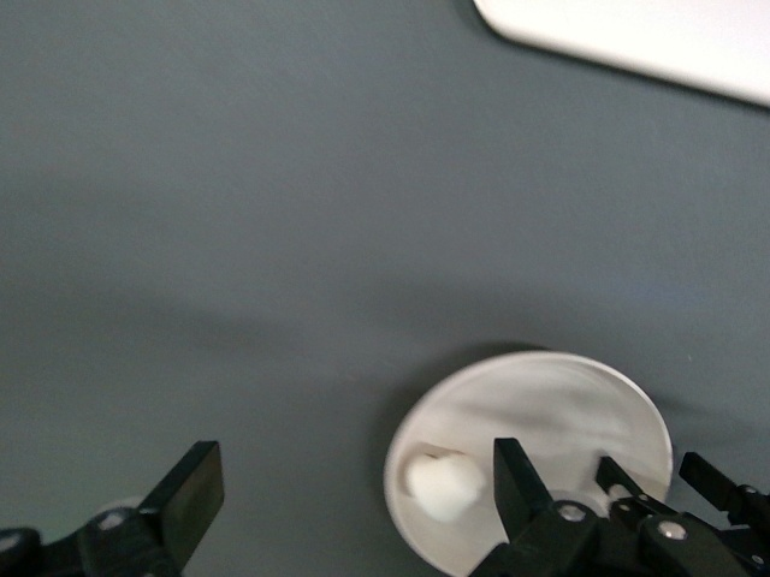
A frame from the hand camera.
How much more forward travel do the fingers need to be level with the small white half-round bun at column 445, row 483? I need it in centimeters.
Still 17.3 centimeters.
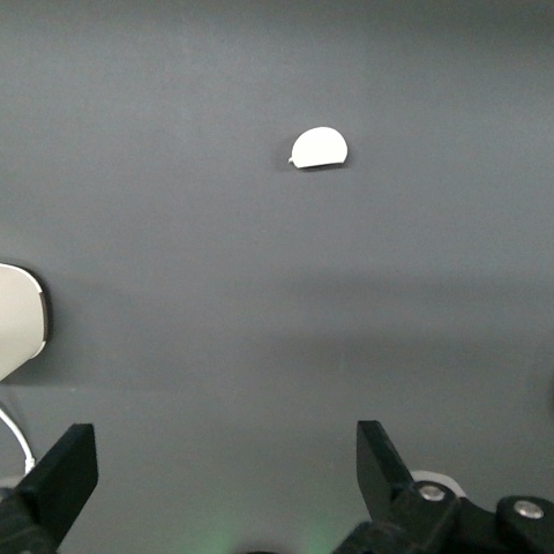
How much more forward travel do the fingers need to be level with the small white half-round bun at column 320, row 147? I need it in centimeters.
Still 37.7 centimeters.
